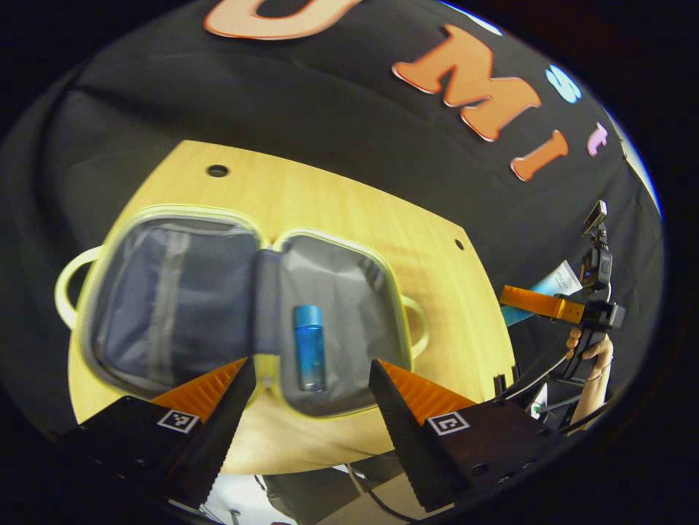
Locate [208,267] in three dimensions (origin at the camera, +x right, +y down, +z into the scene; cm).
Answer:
(-18.7, 0.7, 27.0)

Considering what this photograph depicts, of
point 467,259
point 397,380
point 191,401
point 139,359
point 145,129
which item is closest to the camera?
point 191,401

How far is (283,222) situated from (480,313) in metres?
0.68

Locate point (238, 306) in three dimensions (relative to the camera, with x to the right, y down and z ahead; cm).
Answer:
(-13.9, 6.4, 26.6)

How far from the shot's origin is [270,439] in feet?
0.71

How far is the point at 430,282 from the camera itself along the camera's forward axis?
0.61 m

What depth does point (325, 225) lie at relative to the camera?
53.0cm

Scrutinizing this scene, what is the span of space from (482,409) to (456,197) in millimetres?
898

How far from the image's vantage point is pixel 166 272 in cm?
23.3

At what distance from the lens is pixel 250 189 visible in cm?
47.0

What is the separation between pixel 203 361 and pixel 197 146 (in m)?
0.60

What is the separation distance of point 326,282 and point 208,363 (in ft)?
0.85

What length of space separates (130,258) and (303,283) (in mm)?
287

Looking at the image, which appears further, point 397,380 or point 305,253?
point 305,253

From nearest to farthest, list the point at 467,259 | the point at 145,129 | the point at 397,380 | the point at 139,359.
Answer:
the point at 397,380, the point at 139,359, the point at 145,129, the point at 467,259

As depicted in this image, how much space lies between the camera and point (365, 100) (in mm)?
432

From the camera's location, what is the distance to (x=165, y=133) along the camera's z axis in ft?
1.23

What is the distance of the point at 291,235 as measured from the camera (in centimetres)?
37.1

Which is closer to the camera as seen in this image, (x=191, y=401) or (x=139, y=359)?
(x=191, y=401)

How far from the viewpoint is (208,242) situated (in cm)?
28.9

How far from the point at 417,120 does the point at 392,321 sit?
1.828ft

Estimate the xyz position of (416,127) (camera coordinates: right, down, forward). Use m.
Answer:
(0.196, -0.408, 0.517)

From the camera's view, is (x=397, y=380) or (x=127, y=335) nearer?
(x=397, y=380)
